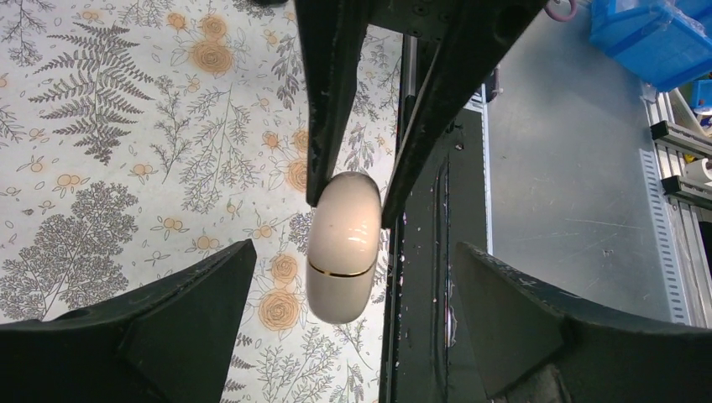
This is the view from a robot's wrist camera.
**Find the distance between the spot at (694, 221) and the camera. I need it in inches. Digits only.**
25.3

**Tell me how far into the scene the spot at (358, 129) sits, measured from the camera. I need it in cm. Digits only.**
44.8

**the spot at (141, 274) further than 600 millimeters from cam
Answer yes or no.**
no

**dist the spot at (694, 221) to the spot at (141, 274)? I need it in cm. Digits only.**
86.3

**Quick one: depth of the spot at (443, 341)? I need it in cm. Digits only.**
40.7

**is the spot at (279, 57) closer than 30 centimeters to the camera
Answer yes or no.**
no

